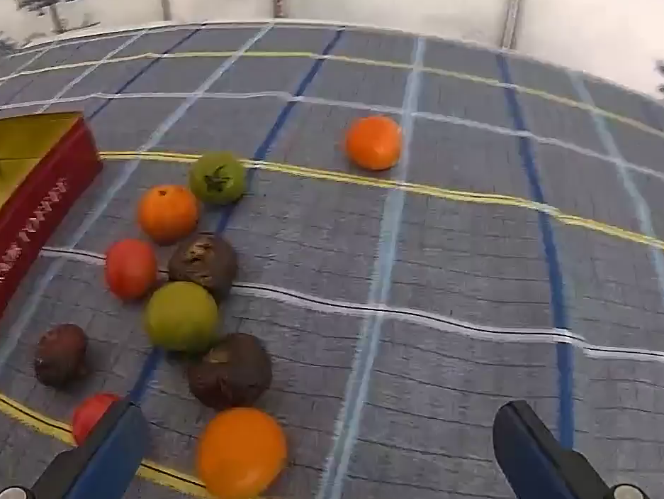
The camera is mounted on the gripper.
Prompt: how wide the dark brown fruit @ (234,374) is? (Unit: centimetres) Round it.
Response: That'd be about 4 cm.

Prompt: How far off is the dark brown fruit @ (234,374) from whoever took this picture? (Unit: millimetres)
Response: I'd say 179 mm.

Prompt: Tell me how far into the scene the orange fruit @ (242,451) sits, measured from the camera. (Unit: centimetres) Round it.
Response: Looks like 16 cm.

